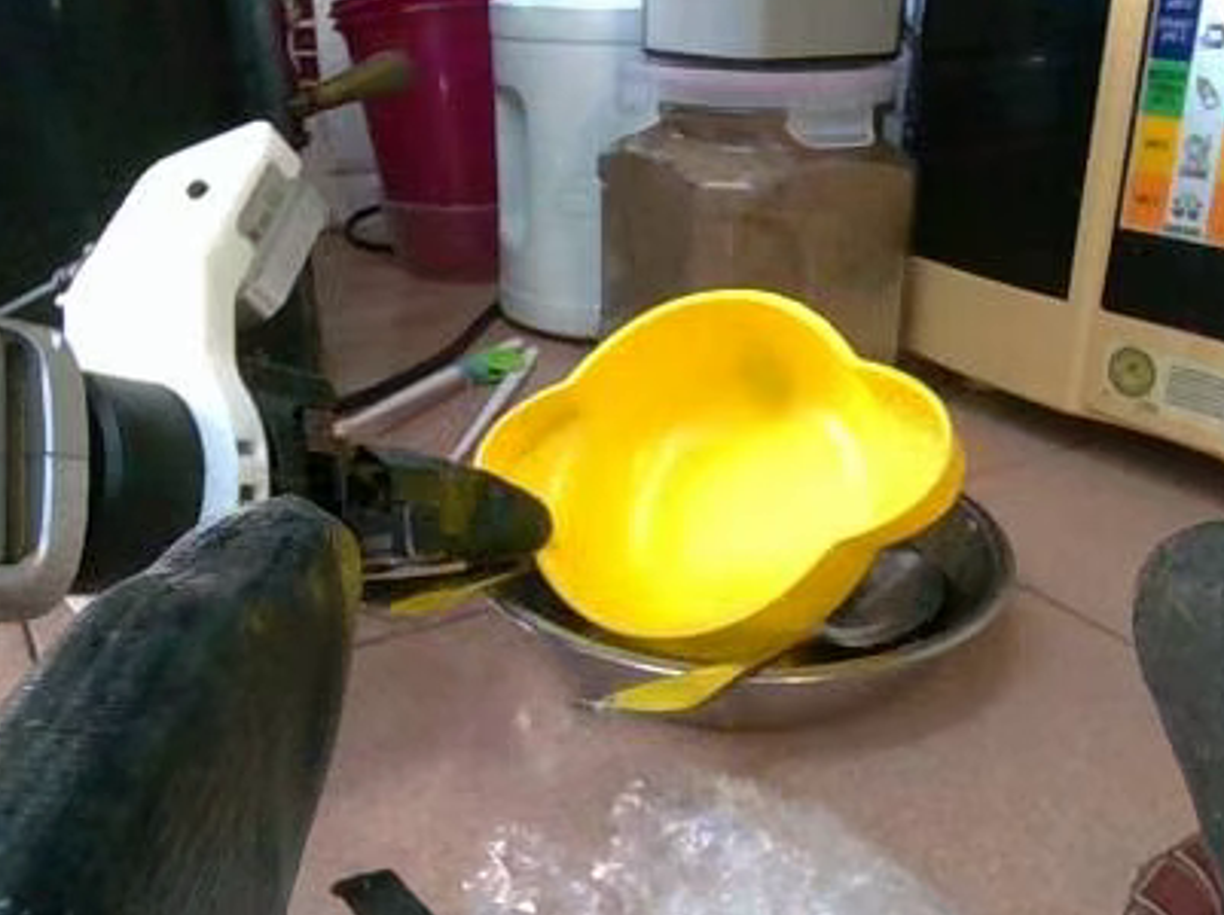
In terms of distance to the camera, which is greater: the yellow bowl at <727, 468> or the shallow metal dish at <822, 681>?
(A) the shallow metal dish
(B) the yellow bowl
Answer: (B)
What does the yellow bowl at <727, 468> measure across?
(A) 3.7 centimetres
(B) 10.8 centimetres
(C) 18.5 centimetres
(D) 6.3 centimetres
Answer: (B)
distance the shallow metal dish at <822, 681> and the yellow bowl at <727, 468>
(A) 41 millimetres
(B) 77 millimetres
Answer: (B)
